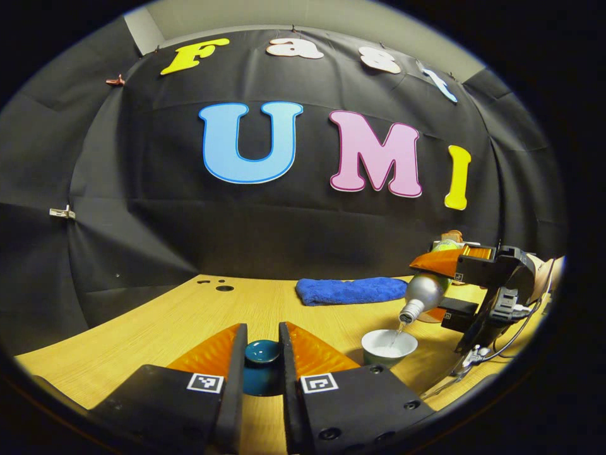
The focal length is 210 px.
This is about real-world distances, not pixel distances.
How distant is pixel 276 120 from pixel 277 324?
2.115 feet

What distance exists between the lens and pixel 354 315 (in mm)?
413

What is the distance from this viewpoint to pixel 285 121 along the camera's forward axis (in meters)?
0.572

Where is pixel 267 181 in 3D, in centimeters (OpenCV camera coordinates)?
(-10.3, -16.1, 59.4)

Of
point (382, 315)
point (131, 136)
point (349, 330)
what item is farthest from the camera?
point (131, 136)

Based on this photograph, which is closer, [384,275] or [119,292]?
[119,292]

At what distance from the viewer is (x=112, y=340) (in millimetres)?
155

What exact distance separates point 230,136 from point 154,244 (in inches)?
19.55

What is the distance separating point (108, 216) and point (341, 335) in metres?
0.753

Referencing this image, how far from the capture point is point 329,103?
1.937 feet

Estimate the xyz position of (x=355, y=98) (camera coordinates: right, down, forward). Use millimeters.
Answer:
(227, -540, 603)

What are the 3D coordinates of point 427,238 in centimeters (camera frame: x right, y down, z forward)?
(51.3, 4.5, 71.7)

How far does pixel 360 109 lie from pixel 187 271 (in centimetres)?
93.7

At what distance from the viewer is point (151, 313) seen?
294mm

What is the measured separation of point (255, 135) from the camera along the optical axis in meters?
0.563

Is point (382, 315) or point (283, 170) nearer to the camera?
point (382, 315)

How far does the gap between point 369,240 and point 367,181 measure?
0.752 ft

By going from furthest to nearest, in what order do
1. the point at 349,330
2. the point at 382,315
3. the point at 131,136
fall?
1. the point at 131,136
2. the point at 382,315
3. the point at 349,330

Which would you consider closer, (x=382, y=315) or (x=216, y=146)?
(x=382, y=315)

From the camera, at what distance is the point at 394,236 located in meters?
0.701

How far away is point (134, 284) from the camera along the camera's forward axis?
1.620 feet

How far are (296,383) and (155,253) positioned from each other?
0.716 metres

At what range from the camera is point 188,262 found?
2.073ft
